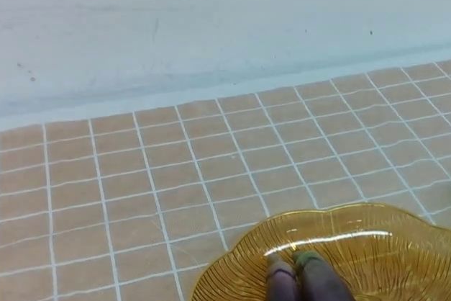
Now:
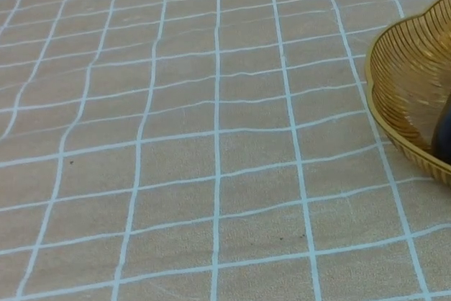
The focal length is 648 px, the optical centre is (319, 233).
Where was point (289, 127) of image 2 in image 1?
out of view
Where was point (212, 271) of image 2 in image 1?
out of view
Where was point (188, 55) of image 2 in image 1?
[25, 269]
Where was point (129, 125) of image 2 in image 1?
out of view
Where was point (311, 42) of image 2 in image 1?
[138, 251]
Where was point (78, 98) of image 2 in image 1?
out of view
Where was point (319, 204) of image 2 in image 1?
out of view
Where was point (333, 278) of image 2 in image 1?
out of view
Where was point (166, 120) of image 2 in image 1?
out of view
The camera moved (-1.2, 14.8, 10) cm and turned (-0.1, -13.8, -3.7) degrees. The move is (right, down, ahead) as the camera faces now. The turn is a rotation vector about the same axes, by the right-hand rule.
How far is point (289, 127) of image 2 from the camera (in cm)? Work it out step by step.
Match in image 1: out of view, so can't triangulate
Depth ≈ 39.5 cm
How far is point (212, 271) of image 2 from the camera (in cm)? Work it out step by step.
Match in image 1: out of view, so can't triangulate
Depth ≈ 30.9 cm
